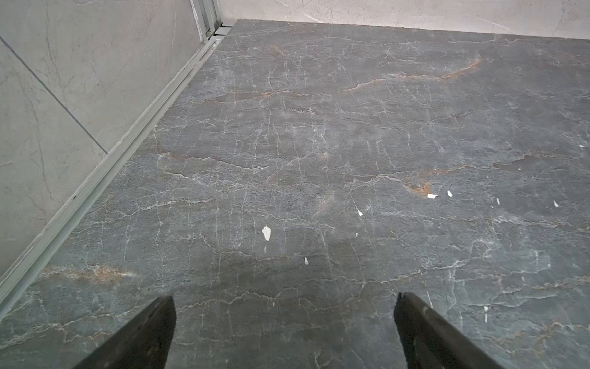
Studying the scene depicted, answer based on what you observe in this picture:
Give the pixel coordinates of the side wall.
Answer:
(45, 91)

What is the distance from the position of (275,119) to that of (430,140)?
0.147m

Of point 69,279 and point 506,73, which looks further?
point 506,73

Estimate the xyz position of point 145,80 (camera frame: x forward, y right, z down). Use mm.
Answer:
(314, -212, -137)

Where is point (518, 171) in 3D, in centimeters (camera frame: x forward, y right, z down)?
(19.4, 18.0, -1.0)

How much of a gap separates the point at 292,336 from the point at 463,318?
0.325 feet

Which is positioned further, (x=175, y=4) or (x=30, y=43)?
(x=175, y=4)

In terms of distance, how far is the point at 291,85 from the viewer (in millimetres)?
269

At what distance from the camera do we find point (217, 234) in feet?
0.552

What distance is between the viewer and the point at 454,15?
13.10 inches

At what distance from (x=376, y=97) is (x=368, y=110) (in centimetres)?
2.3

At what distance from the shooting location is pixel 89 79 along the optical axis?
246 millimetres

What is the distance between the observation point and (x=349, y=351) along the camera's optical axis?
0.425 feet

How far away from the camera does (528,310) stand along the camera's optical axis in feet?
0.459

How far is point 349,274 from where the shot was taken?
152 millimetres

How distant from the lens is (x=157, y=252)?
162mm

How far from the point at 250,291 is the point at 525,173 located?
230 mm

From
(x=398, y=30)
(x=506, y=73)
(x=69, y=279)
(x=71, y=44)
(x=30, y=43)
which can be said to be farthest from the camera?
(x=398, y=30)
